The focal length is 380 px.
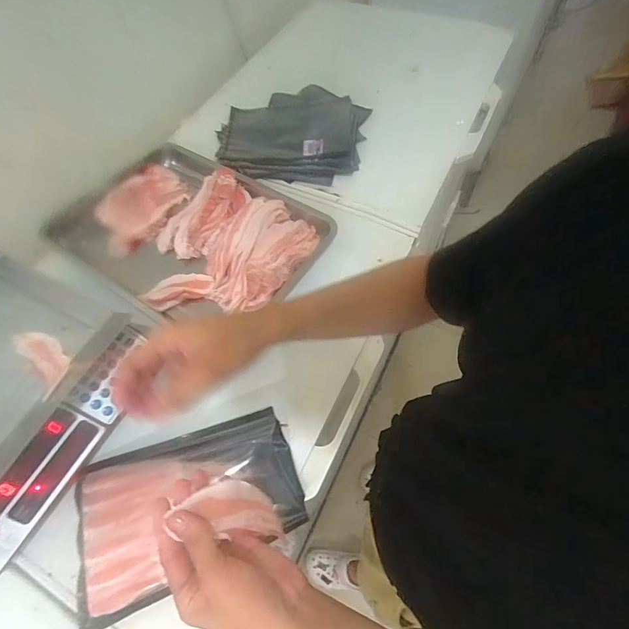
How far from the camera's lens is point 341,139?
2.772 ft

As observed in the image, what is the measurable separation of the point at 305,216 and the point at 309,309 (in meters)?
0.37

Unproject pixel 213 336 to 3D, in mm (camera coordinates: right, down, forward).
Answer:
(-97, 21, 359)

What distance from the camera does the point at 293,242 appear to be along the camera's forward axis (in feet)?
2.26

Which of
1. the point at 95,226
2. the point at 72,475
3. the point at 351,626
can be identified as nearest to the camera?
the point at 351,626

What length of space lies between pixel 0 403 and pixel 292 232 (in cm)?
50.5

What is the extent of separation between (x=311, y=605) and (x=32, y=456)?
41.9cm

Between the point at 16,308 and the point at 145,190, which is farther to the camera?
the point at 145,190

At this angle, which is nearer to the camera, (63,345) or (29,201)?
(63,345)

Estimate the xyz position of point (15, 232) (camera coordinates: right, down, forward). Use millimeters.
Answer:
(-1097, -300, 1377)

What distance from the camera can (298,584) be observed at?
0.32 meters

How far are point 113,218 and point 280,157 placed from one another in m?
0.37

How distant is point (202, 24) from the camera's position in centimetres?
102.3

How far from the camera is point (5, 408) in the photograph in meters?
0.49

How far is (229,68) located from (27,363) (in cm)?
105.9

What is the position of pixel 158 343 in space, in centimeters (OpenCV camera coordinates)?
(-14.1, 2.6, 34.0)

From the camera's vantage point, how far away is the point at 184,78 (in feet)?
3.94

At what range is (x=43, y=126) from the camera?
4.060ft

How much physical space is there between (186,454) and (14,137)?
131.6cm

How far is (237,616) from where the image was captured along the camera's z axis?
28.5 cm

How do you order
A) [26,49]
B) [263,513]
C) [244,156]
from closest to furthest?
[263,513]
[244,156]
[26,49]

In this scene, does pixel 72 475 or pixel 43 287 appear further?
pixel 43 287

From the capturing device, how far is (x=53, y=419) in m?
0.51
